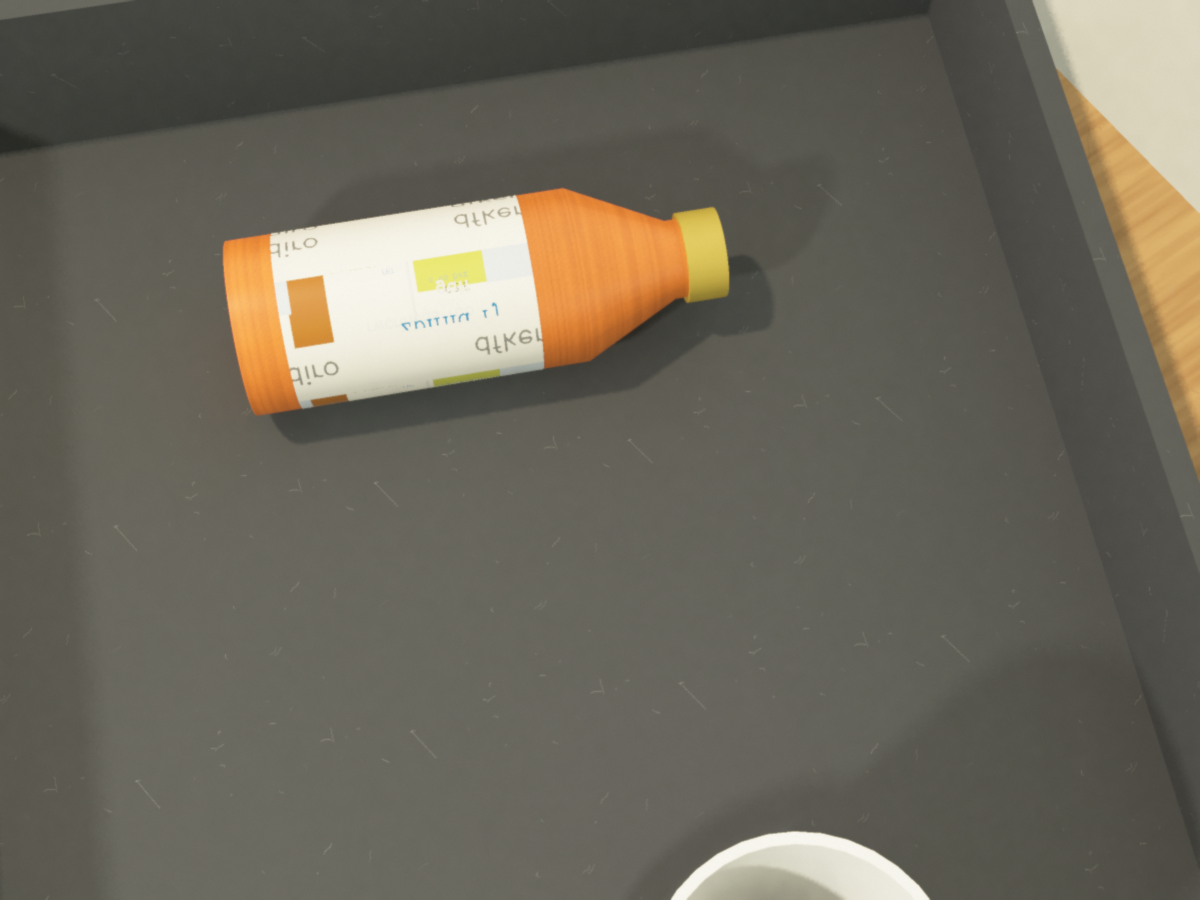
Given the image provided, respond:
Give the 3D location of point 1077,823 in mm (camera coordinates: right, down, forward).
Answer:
(146, 115, 553)

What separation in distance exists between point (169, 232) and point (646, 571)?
0.209 meters

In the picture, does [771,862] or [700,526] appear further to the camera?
[700,526]

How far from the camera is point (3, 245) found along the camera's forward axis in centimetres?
63.2

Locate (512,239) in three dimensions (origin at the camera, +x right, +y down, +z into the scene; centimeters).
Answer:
(-2.8, -6.6, 56.8)

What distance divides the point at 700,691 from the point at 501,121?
224 mm

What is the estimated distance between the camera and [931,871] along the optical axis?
1.793ft

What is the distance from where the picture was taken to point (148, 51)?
2.007 ft

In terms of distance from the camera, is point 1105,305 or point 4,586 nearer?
point 1105,305

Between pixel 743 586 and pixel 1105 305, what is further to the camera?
pixel 743 586

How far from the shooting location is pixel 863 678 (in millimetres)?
571

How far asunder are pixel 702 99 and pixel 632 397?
12.4cm

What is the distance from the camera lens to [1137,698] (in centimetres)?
56.9

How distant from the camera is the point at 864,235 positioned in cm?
63.6

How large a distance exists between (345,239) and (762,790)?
0.710 feet

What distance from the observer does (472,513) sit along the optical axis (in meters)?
0.593

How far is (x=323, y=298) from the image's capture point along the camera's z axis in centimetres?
56.1

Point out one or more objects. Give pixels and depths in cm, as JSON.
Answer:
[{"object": "bottle", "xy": [455, 293], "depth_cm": 56.4}]
